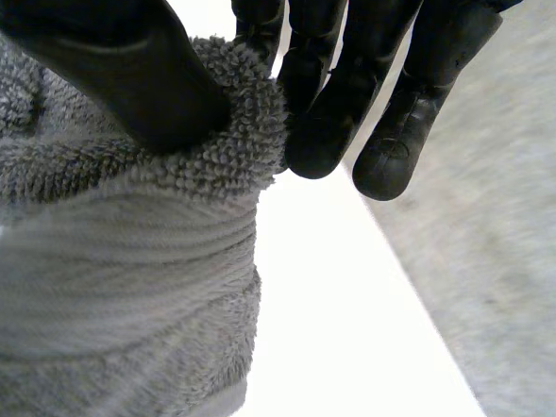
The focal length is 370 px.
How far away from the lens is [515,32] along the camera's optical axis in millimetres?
545

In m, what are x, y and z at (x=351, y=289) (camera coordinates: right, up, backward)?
(0.106, -0.117, -0.545)

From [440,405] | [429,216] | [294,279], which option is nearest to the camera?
[294,279]

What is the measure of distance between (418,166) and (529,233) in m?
0.193

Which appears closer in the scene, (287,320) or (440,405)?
(287,320)

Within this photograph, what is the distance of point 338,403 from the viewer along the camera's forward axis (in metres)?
0.408

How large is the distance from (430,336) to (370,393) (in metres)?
0.244

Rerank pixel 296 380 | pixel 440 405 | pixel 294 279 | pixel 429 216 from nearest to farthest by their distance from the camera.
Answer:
pixel 296 380 < pixel 294 279 < pixel 440 405 < pixel 429 216

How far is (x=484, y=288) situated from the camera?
2.025 ft

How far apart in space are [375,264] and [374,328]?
13.1 cm

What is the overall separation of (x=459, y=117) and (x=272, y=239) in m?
0.374

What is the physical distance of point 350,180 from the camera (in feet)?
2.384

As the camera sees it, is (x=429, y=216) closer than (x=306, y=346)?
No

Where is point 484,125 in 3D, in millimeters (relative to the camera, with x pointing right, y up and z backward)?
(322, 129, -585)

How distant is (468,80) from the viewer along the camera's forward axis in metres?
0.589

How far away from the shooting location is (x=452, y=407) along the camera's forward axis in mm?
579

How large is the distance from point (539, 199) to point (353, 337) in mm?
346

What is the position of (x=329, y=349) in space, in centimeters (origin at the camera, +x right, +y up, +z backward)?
(6.1, -16.6, -44.2)

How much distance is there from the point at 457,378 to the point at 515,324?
133 mm

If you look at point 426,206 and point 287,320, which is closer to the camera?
point 287,320

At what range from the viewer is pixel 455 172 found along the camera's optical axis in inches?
24.38

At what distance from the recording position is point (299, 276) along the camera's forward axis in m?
0.481

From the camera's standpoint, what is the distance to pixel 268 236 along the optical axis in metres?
0.477
